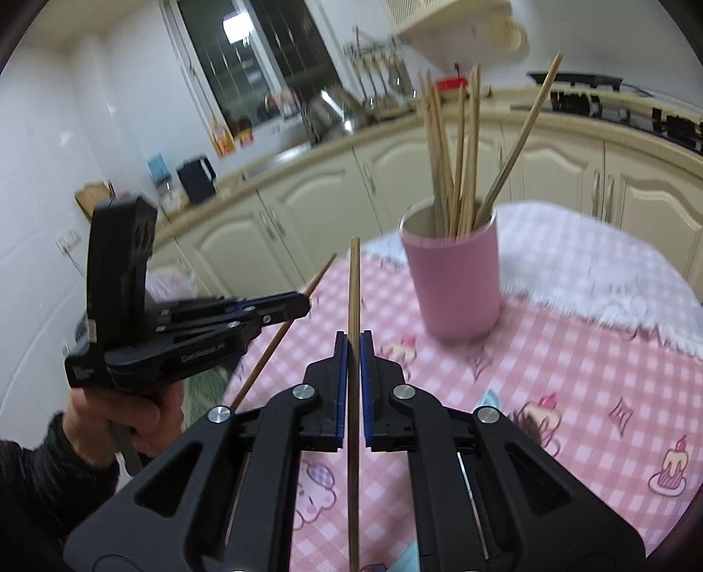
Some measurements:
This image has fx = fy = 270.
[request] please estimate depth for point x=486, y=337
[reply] 22.4 cm
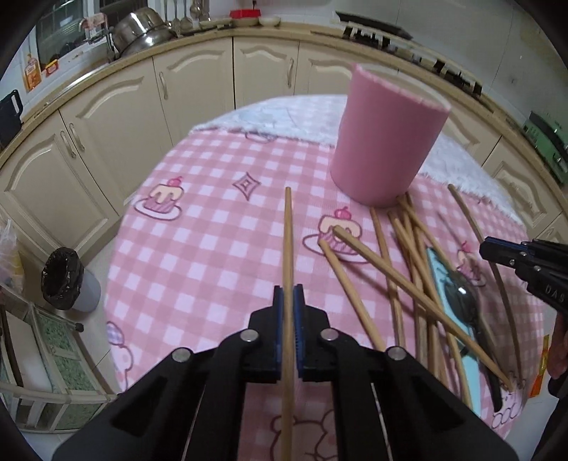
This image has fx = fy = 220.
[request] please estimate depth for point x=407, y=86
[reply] 13.5 cm
